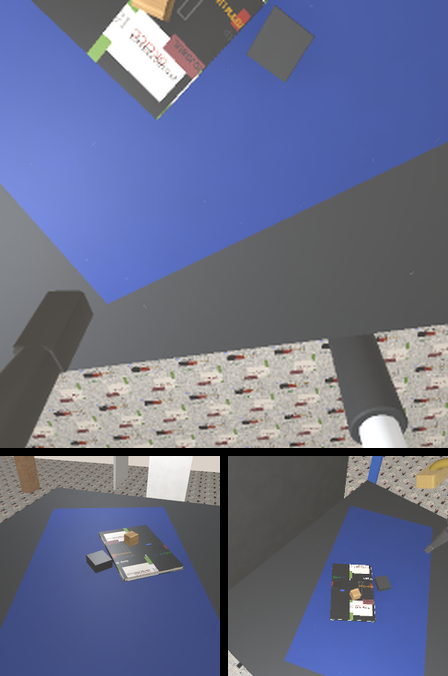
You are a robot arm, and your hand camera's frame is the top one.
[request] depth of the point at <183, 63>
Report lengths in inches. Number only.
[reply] 14.4
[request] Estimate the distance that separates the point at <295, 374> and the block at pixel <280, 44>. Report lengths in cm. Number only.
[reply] 168.5
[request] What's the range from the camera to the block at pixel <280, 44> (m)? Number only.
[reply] 0.338
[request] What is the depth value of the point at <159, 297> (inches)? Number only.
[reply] 19.3
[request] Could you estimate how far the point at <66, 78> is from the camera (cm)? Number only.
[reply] 39.2
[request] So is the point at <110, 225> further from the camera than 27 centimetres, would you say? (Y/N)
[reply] Y
